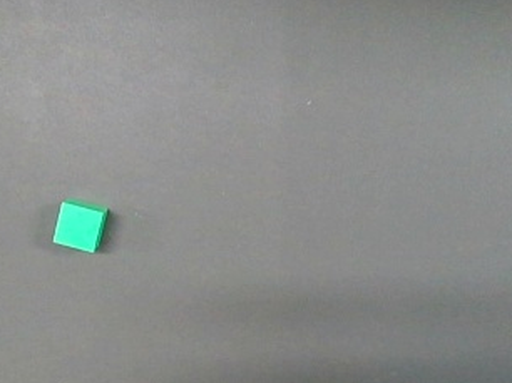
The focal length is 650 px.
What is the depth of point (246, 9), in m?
0.542
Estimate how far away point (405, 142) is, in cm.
56.1
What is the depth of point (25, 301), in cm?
58.7
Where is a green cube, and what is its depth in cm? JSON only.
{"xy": [79, 226], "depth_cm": 56.4}
